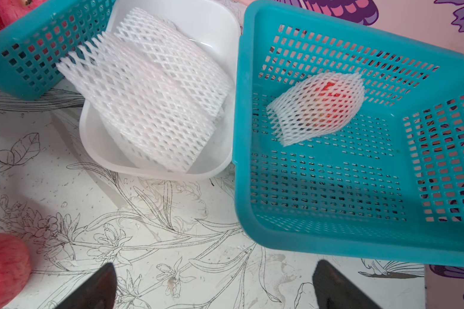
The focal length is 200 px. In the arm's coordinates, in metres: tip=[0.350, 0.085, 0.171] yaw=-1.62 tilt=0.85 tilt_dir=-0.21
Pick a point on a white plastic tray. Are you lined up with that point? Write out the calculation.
White plastic tray: at (214, 19)
Going straight down, the gripper lands at: (192, 255)
Offset right in the image ≈ 0.014 m
Offset up in the image ≈ 0.299 m
Image right, in the arm's axes = (cos(yaw), sin(yaw)) = (cos(-1.62), sin(-1.62)) = (-0.049, -0.999)
Image up, in the arm's axes = (-sin(yaw), cos(yaw)) = (0.999, -0.049)
Move = offset right · image right + offset up · image up = 0.014 · (-0.049, -0.999) + 0.299 · (0.999, -0.049) = (0.298, -0.029) m
Goal = tip + move = (0.350, 0.085) + (0.298, -0.029) = (0.648, 0.056) m
Distance to move = √(0.298² + (-0.029)²) = 0.299 m
Lined up (within 0.02 m)? 0.299 ≥ 0.02, so no
